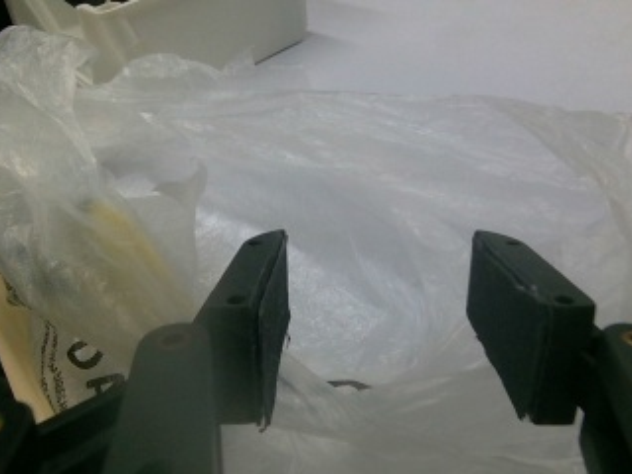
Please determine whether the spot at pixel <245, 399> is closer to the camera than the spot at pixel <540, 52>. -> yes
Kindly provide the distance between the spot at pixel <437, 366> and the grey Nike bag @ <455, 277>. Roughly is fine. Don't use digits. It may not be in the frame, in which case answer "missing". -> missing
